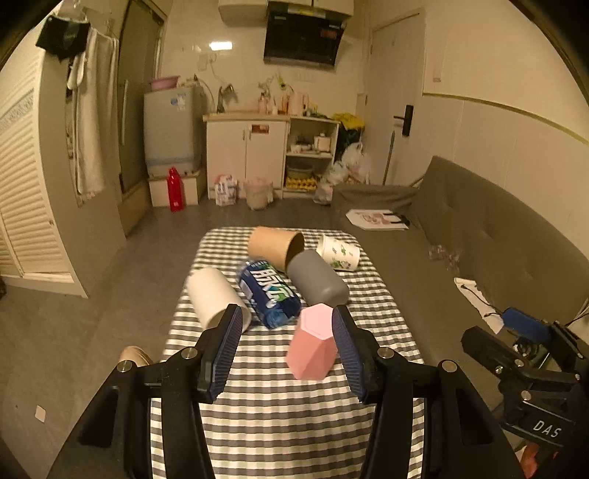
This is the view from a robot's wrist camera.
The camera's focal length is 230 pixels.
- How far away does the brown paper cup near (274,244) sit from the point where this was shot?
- 40.7 centimetres
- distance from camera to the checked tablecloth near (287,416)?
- 22.1 centimetres
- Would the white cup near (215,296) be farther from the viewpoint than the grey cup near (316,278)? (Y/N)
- N
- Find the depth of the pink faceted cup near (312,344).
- 22.7 centimetres
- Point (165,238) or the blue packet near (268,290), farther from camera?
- Point (165,238)
